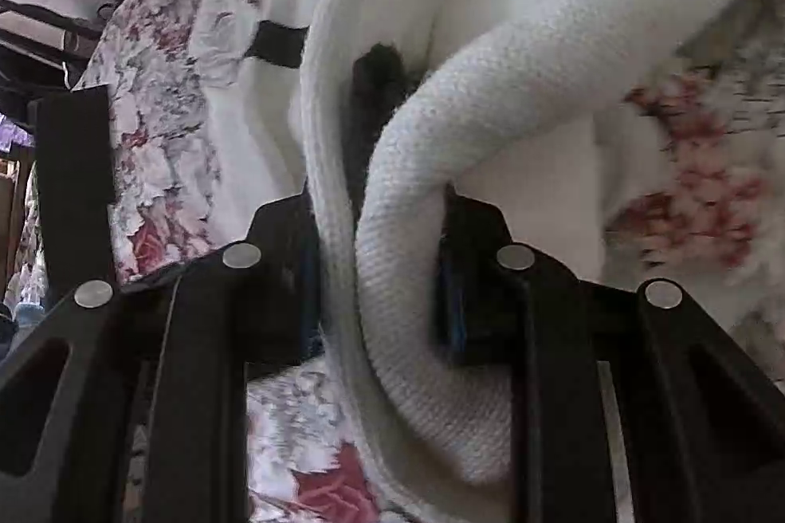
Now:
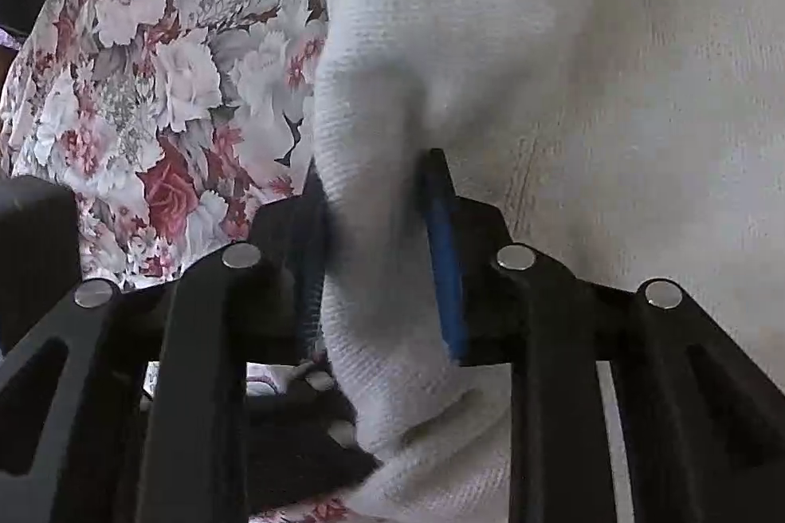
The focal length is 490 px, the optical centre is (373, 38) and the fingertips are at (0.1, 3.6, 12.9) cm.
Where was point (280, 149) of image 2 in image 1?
[202, 212]
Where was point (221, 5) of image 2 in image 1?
[171, 121]
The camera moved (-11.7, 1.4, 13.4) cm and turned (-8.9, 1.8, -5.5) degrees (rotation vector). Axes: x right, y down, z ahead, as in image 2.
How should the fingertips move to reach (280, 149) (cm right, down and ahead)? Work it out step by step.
In image 1: (202, 212)
Lens distortion: too large to triangulate
Depth ≈ 25.2 cm
Right of the camera ≈ -4.9 cm
Down from the camera ≈ 5.9 cm
Offset = (right, down, depth) − fingertips = (-4.9, 5.9, 25.2) − (0.1, 3.6, 12.9) = (-5.0, 2.3, 12.3) cm
Between the fingers? no
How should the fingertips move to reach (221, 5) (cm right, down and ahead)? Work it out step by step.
In image 1: (171, 121)
Lens distortion: too large to triangulate
Depth ≈ 30.0 cm
Right of the camera ≈ -9.7 cm
Down from the camera ≈ -2.1 cm
Offset = (right, down, depth) − fingertips = (-9.7, -2.1, 30.0) − (0.1, 3.6, 12.9) = (-9.8, -5.7, 17.1) cm
Between the fingers? no
